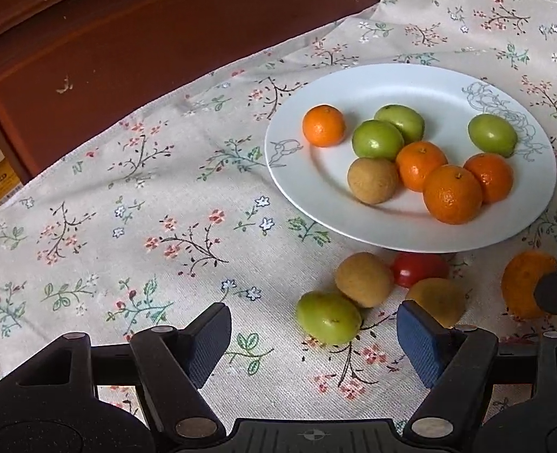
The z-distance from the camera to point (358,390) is 17.2cm.
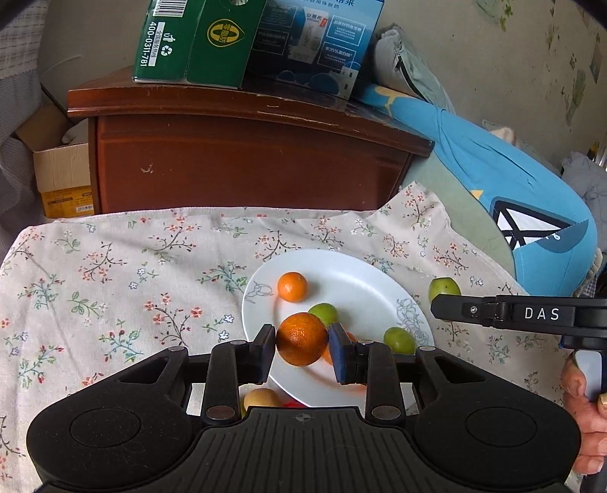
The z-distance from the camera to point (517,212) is 27.9cm.
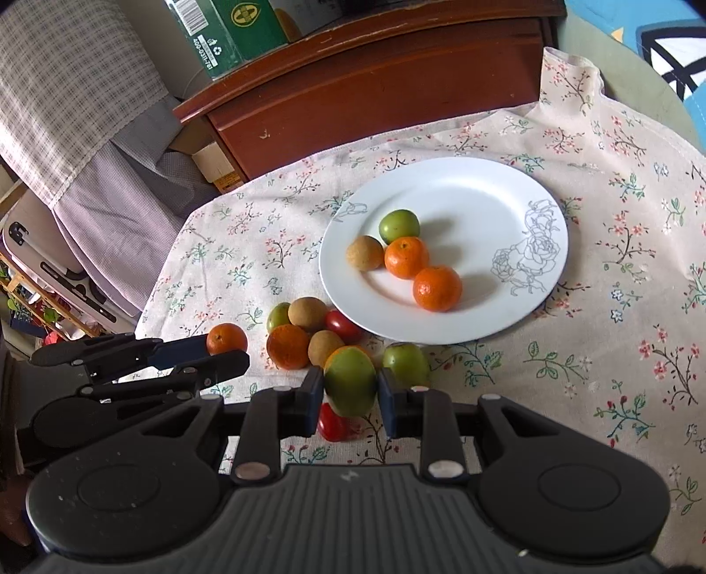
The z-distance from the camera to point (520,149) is 29.0cm.
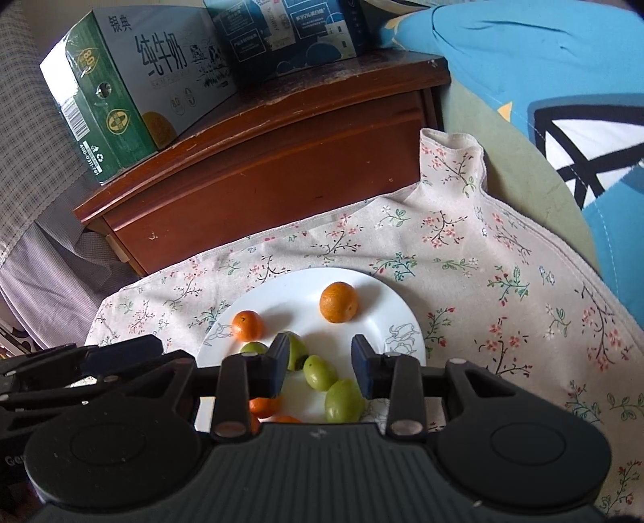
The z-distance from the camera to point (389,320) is 23.6cm.
